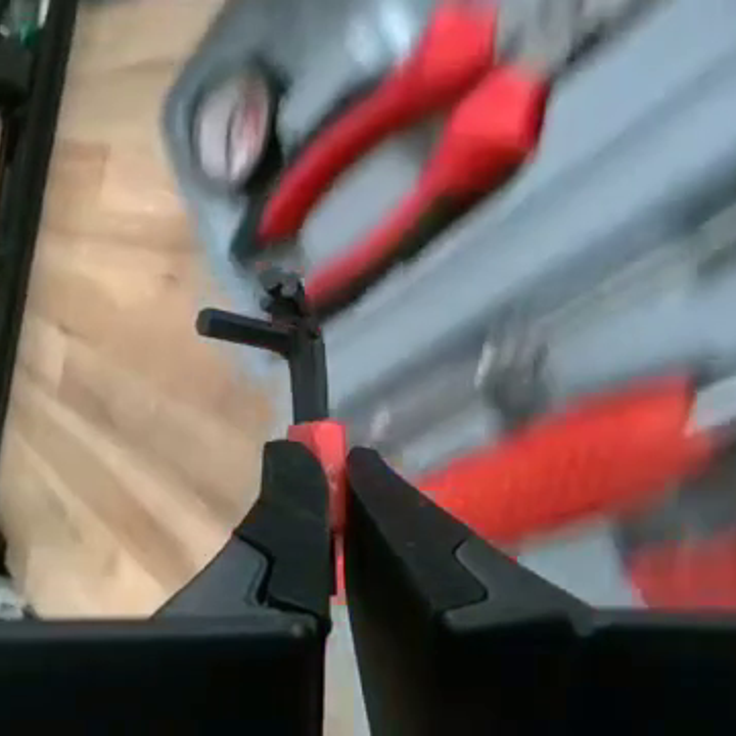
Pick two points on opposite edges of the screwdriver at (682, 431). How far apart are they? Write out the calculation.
Actual size ≈ 2.3 cm
Endpoints: (666, 376), (696, 474)
Size in pixels = √((696 - 666)² + (474 - 376)²) = 102 px
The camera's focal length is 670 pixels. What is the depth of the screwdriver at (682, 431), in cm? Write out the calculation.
Distance = focal length × actual size / size in pixels = 670 × 2.3 / 102 = 15.1 cm
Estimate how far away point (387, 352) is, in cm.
22.5
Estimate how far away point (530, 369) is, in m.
0.184
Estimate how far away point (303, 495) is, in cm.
8.5
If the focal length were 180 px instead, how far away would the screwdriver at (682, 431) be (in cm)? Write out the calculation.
Distance = focal length × actual size / size in pixels = 180 × 2.3 / 102 = 4.1 cm
